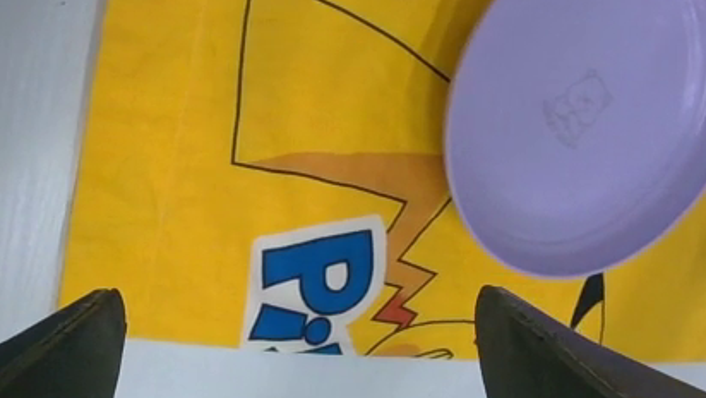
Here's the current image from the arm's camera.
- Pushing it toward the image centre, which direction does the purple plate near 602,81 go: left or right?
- Left
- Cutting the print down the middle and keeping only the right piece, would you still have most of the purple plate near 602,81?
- Yes
